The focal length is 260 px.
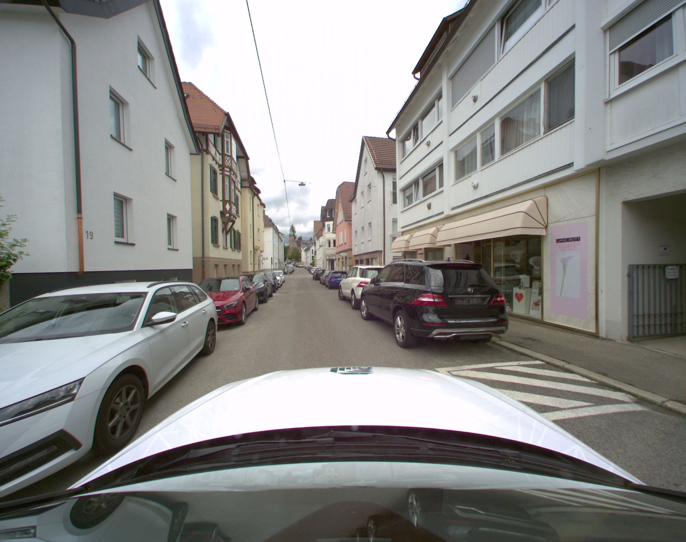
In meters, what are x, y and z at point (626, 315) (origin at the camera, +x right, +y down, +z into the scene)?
(5.30, 0.87, 4.88)

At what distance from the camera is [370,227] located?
22171 millimetres

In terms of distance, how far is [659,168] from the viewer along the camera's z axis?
4284mm

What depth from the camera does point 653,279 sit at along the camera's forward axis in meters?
5.05

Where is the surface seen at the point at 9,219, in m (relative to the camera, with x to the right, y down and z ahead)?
(-7.55, -1.10, 5.72)

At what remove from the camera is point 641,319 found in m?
5.00

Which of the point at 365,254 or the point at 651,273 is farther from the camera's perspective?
the point at 365,254

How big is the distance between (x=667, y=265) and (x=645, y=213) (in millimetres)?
1107

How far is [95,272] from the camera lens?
264 inches

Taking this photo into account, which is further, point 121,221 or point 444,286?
point 121,221

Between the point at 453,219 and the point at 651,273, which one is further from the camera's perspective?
the point at 453,219

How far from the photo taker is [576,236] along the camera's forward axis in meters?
5.49

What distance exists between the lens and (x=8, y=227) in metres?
4.71

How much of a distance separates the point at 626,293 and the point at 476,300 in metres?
3.26

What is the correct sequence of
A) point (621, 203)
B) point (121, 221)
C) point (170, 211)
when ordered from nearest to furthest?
point (621, 203)
point (121, 221)
point (170, 211)

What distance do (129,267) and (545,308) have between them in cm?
1185

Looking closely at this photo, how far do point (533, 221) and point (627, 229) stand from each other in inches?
61.4

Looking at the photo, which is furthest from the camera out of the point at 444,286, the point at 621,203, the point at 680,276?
the point at 680,276

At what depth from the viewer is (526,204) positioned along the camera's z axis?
20.0 ft

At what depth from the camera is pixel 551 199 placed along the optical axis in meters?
6.02

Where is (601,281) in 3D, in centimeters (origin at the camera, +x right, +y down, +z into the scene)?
(506, 24, 512)

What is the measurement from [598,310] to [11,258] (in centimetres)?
1143

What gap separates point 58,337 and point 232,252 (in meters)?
19.9
